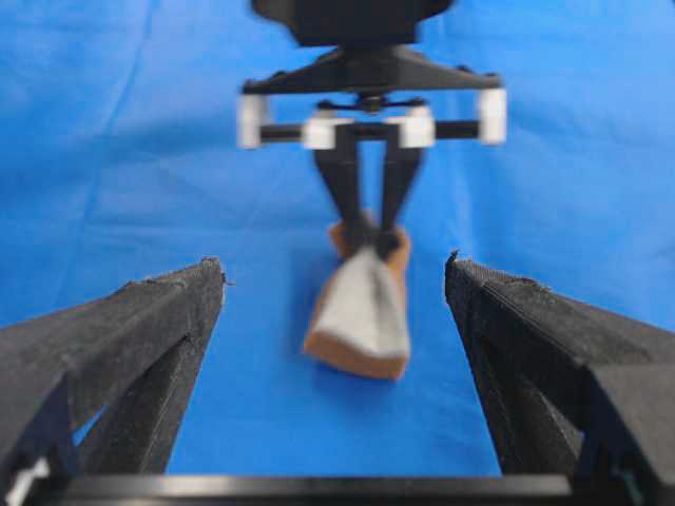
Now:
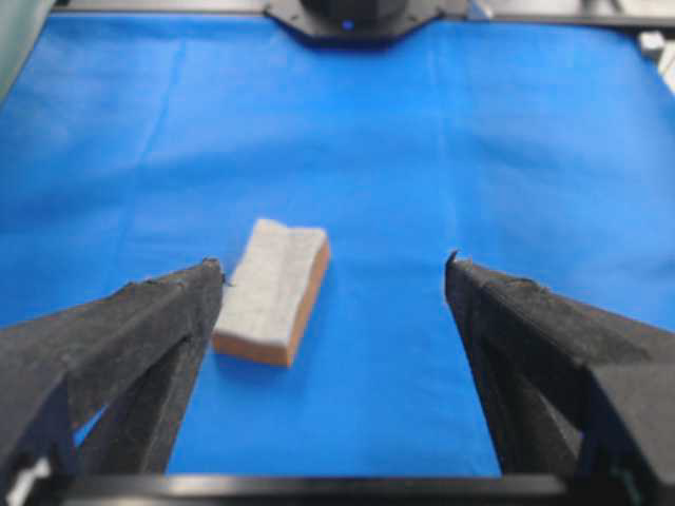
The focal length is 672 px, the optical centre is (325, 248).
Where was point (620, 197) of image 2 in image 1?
[659, 173]
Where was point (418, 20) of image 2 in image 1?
out of view
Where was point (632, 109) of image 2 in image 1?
[671, 68]
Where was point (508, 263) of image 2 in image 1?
[529, 251]
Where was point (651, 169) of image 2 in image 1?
out of view
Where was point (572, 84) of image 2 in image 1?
[602, 39]
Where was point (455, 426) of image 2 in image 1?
[466, 451]
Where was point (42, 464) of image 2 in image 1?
on the gripper
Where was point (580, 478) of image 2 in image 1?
on the gripper
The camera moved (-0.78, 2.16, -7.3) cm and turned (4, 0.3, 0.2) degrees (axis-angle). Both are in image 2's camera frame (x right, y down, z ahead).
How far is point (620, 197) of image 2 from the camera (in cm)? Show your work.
In image 1: (659, 173)
Lens distortion: small
With the camera's turn undone = (659, 173) rotated by (-4, -0.3, -0.2) degrees = (653, 219)
Shift in x = 653 - 620 = 33 px
Pixels from centre = 653 - 325 = 328 px
Depth = (focal length * move right - pixels from centre * move ahead) / shift = (672 * (-0.78) - 328 * (-7.3)) / 33 = (-524.16 - (-2394.4)) / 33 = 1870.24 / 33 = 56.7 cm
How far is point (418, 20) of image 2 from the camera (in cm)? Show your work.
In image 1: out of view, so can't triangulate
Depth ~ 75.3 cm
